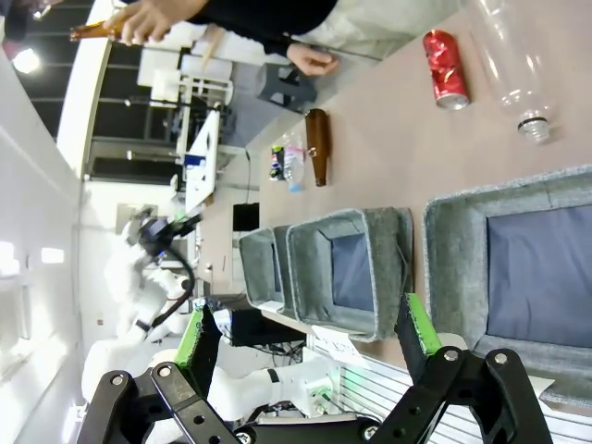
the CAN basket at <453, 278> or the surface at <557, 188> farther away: The CAN basket at <453, 278>.
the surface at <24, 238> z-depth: 2.68 metres.
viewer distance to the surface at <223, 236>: 2.65 metres.
